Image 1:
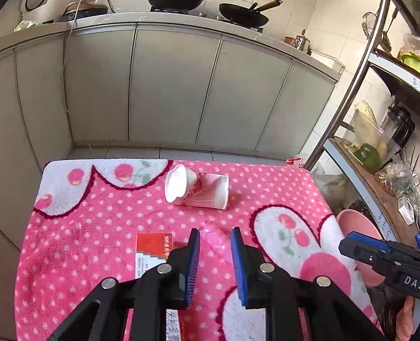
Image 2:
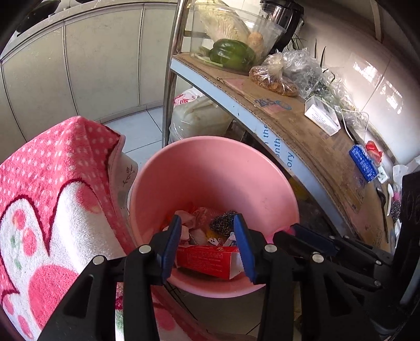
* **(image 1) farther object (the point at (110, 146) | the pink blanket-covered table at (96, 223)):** the point at (110, 146)
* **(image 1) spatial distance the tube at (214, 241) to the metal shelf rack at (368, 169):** 59.7 centimeters
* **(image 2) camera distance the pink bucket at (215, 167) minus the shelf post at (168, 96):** -17.5 centimeters
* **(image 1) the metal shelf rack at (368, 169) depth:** 46.1 centimeters
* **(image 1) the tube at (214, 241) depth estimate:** 20.8 centimeters
